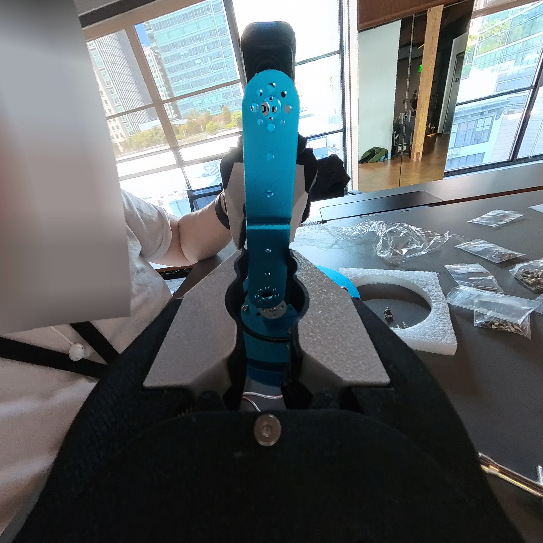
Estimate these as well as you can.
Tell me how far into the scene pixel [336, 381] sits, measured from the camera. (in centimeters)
Approximately 6.4cm.

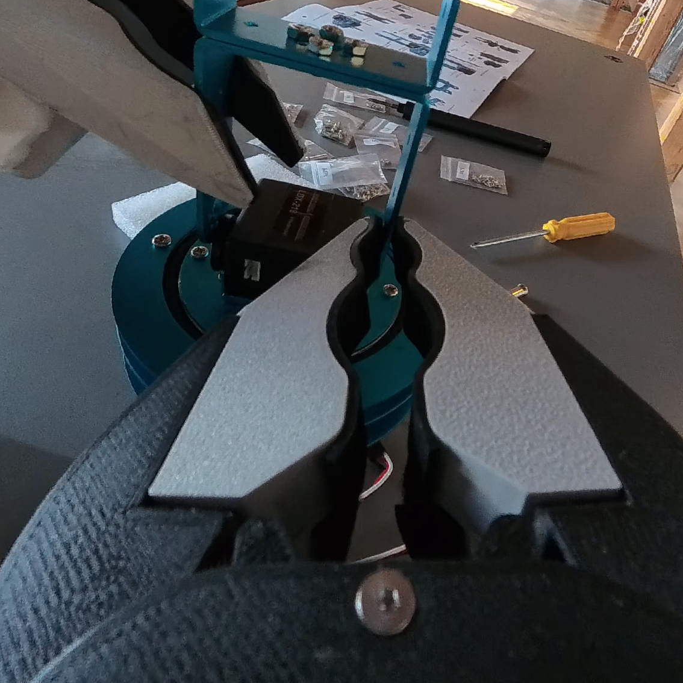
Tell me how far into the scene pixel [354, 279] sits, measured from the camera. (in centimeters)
Approximately 10.5cm.

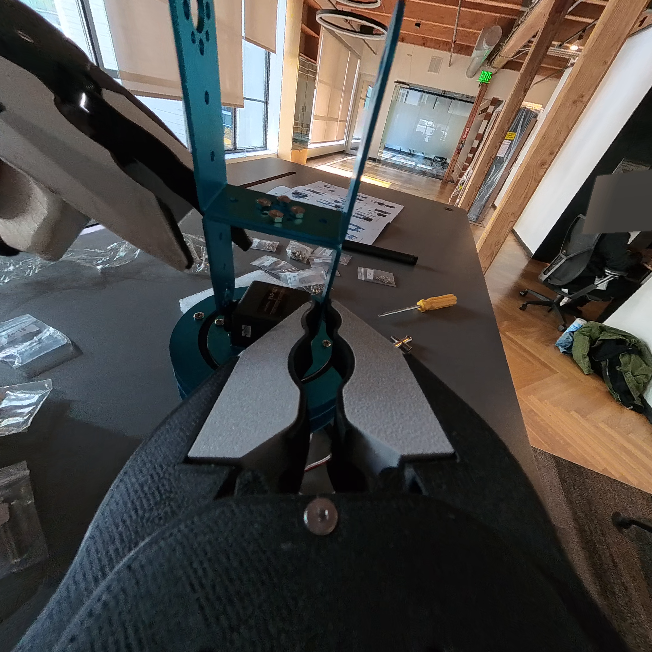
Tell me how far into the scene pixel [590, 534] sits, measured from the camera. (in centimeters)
Approximately 132.0cm.

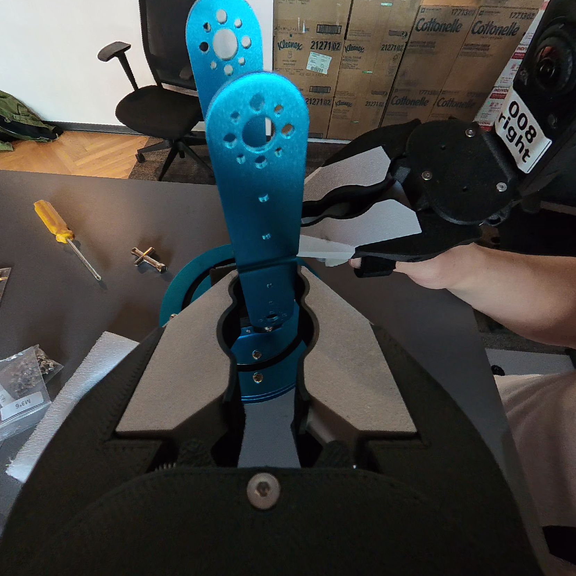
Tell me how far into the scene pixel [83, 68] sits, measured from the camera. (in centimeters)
Approximately 197.0cm.

